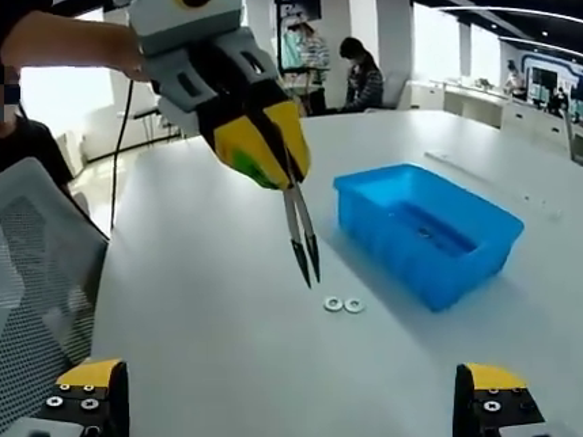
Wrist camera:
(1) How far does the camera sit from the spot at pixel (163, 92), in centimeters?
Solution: 14.8
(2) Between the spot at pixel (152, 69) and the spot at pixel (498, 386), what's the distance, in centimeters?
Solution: 23.8
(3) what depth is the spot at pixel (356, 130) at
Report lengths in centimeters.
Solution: 69.3
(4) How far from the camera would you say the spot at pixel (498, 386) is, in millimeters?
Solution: 69
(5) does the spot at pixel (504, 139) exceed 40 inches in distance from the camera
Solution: No
